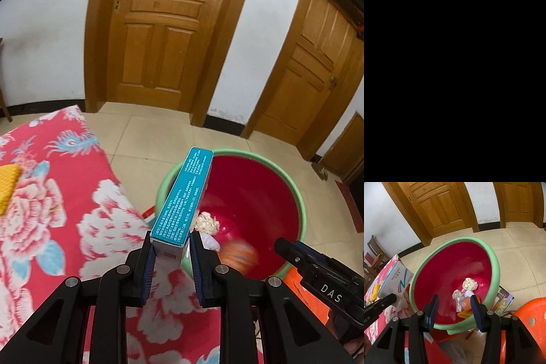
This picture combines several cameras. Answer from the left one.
What's the camera's distance to the surface at (302, 144)?
=> 160.3 centimeters.
how much further is the surface at (106, 107) than the teal medicine carton at (182, 201) from the cam
=> 120.4 centimeters.
How distant is the surface at (106, 107) from the teal medicine carton at (182, 201)?
=> 152.6 centimeters.
How far is the surface at (218, 149) from the surface at (86, 67)?
=> 123.9 centimeters.
Who is nearer to the camera, the surface at (218, 149) or the surface at (86, 67)?
=> The surface at (218, 149).
Can you tell how far the surface at (70, 128) is from the camera?
=> 24.6 centimeters.
